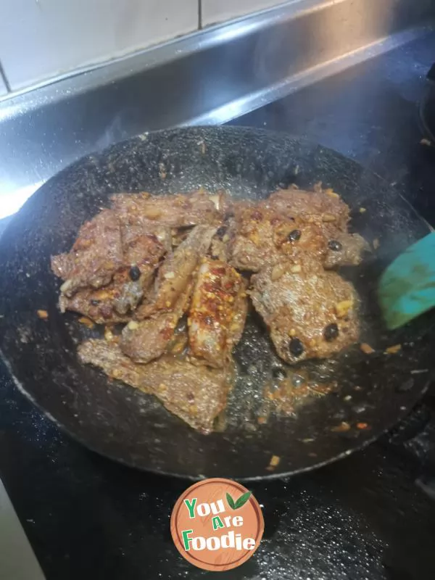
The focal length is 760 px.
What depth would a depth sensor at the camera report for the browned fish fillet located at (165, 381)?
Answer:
around 51 centimeters
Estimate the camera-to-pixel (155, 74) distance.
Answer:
around 67 centimeters
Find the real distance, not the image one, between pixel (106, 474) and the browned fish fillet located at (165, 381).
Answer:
around 7 centimeters
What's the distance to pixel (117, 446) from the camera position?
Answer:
around 45 centimeters
